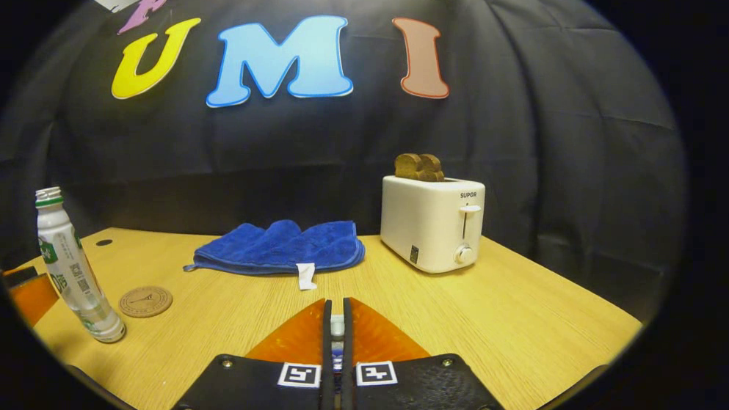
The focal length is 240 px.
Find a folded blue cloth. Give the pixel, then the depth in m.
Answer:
(281, 247), 0.388 m

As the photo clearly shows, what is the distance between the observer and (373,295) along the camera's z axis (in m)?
0.313

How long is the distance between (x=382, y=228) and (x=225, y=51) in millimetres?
682

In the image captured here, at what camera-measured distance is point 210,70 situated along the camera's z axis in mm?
418

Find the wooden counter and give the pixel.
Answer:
(519, 312)

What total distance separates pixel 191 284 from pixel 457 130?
77.5cm

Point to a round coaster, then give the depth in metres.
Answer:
[146, 301], 0.188 metres

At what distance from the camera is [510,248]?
1.895ft

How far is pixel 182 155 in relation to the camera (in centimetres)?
45.3

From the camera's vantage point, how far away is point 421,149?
62.0cm

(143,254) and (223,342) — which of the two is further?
(143,254)

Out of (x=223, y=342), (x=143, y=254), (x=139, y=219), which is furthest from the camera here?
(x=139, y=219)

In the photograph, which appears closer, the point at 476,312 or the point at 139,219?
the point at 476,312

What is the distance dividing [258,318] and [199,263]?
210 millimetres

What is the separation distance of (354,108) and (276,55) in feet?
0.897

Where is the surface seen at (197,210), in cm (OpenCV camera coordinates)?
(-43.2, 2.0, 49.9)

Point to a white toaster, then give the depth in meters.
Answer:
[433,224], 0.362 meters

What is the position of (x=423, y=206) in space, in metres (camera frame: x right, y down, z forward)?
(0.098, 0.003, 0.374)

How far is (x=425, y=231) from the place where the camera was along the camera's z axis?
374mm

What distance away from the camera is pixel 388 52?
1.778ft

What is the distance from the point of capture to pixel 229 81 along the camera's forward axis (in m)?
0.439
